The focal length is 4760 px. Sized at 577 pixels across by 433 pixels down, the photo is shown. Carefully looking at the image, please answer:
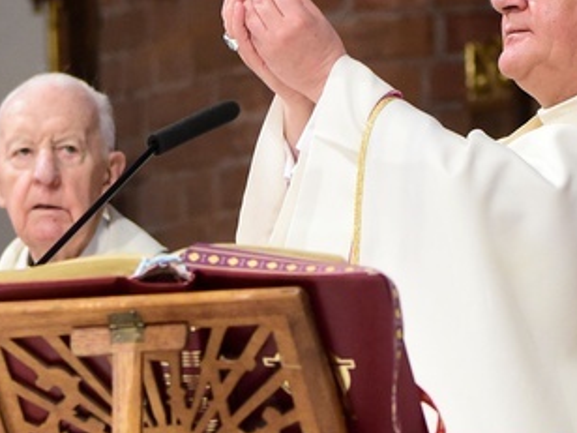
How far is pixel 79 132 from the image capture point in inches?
385

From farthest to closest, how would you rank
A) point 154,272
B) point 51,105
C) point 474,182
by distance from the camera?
point 51,105 → point 474,182 → point 154,272

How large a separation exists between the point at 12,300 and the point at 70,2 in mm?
9147

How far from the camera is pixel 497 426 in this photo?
6549 millimetres

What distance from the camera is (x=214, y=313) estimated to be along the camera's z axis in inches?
170

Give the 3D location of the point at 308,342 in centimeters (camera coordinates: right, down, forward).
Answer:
(2, 11, 432)

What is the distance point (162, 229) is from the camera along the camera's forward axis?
41.4 ft

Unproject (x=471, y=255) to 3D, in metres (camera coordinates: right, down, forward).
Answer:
(0.25, 0.05, 6.63)

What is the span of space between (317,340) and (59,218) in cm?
537

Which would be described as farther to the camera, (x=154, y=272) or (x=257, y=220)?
(x=257, y=220)

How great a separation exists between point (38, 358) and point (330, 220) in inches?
97.2

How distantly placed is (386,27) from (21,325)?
25.4 feet

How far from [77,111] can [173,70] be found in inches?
109

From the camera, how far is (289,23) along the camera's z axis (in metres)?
6.68

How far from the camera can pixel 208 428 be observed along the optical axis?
4.44 metres

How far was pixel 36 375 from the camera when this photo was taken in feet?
14.9

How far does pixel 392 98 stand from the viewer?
22.3 ft

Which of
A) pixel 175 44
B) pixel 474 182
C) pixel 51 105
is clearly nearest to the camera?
pixel 474 182

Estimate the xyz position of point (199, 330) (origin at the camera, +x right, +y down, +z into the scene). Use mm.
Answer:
(-82, 105, 4375)

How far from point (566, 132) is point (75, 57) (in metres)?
6.68

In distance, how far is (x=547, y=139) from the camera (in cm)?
692

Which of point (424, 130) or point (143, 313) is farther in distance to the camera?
point (424, 130)
